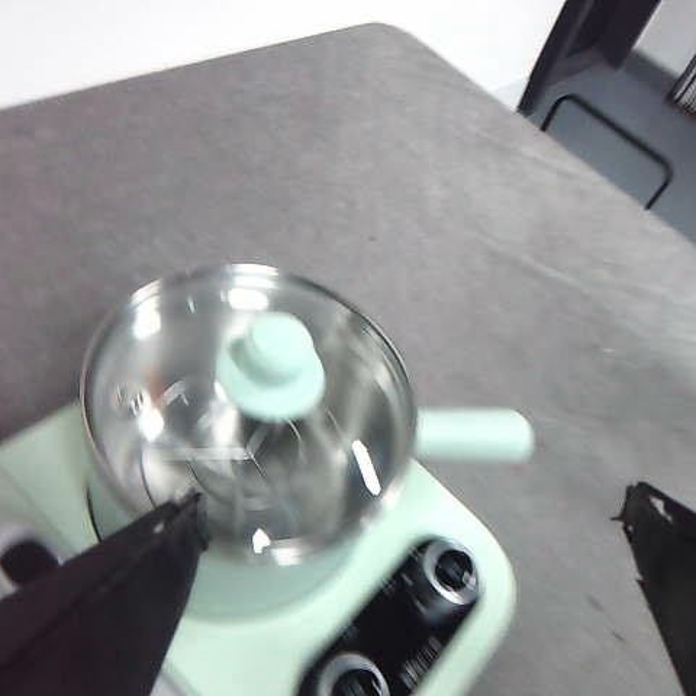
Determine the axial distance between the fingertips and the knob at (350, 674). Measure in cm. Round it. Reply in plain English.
To be level with the knob at (350, 674), the gripper must still advance 14cm.
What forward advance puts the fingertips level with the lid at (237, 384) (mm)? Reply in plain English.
Ignoring sideways offset, the lid at (237, 384) is ahead of the fingertips along the gripper's axis by 165mm.
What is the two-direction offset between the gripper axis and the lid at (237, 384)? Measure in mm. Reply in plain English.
The in-plane displacement from the gripper axis to the lid at (237, 384) amounts to 82mm left and 47mm down.
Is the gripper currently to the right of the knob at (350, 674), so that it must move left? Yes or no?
Yes.
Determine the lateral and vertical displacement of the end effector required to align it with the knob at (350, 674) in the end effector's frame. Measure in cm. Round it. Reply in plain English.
The alignment correction needed for the knob at (350, 674) in the tool frame is 3cm left and 19cm down.
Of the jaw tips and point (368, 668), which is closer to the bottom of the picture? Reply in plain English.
Point (368, 668) is nearer the bottom of the picture than the jaw tips.
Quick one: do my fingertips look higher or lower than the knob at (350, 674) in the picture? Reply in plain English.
The fingertips are higher in the picture.
